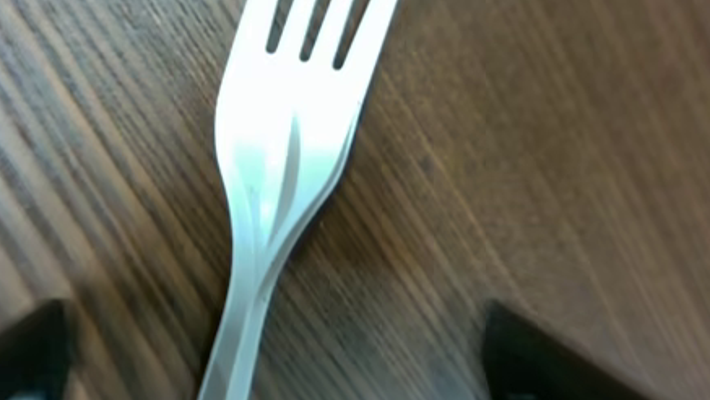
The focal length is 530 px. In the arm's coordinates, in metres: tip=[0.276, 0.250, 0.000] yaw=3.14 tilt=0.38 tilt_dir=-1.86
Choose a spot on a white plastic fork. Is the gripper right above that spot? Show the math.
White plastic fork: pixel (303, 122)
Spot straight below the gripper: (268, 301)
Offset right in the picture ≈ 0.007 m
Offset up in the picture ≈ 0.036 m
Picture right, in the arm's axes = (cos(yaw), sin(yaw)) = (cos(3.14), sin(3.14)) = (-1.000, 0.002)
Picture up, in the arm's axes = (-sin(yaw), cos(yaw)) = (-0.002, -1.000)
Move = offset right * picture right + offset up * picture up = 0.007 * (-1.000, 0.002) + 0.036 * (-0.002, -1.000) = (-0.007, -0.036) m
New position = tip + move = (0.276, 0.250) + (-0.007, -0.036) = (0.269, 0.214) m
Length of the move = sqrt((-0.007)^2 + (-0.036)^2) = 0.037 m
Lined up (within 0.02 m)? 0.037 >= 0.02, so no
